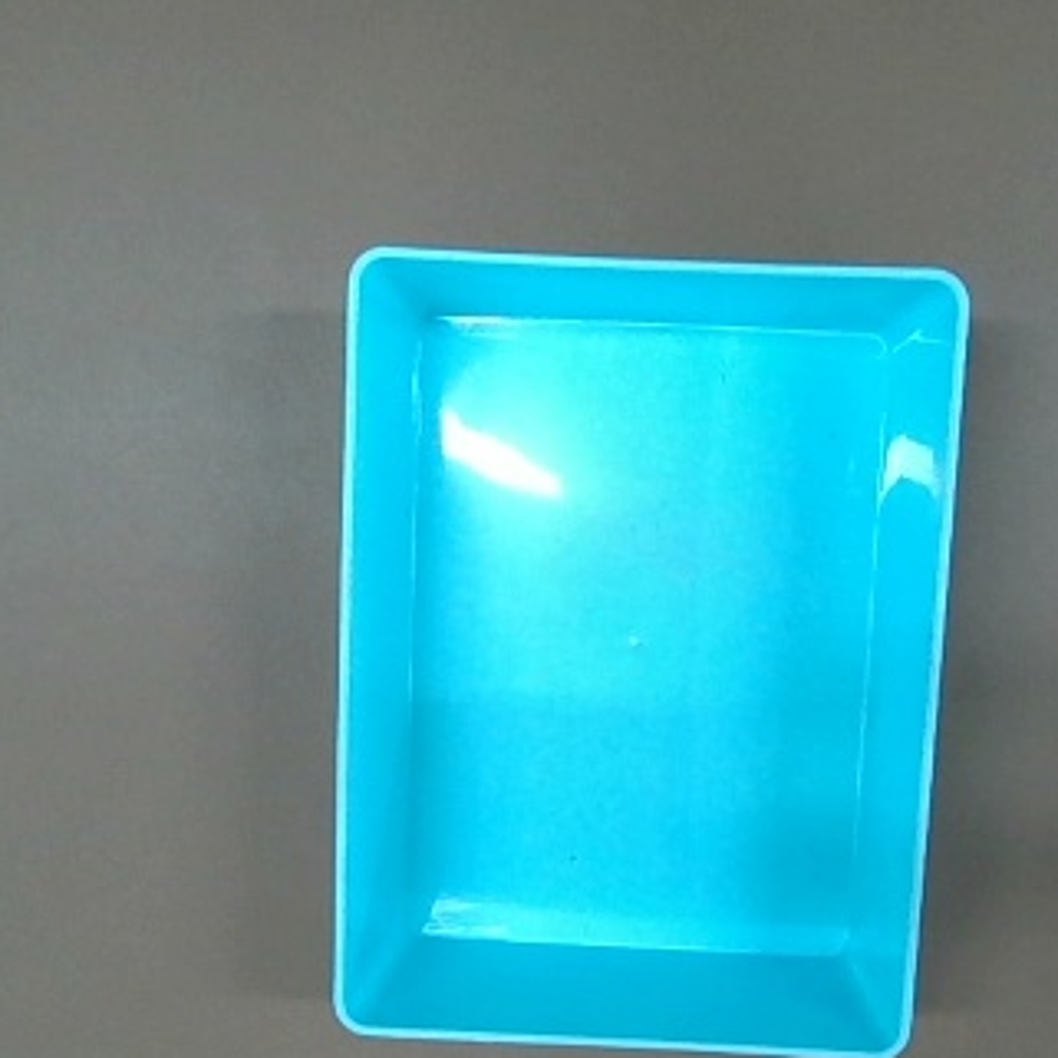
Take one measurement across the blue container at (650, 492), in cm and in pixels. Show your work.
Actual size ≈ 24.5 cm
Opposite edges: (343, 642), (936, 666)
Size in pixels = sqrt((936 - 343)^2 + (666 - 642)^2) = 593 px
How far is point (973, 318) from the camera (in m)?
0.592
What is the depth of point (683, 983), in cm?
59.6
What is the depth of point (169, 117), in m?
0.586
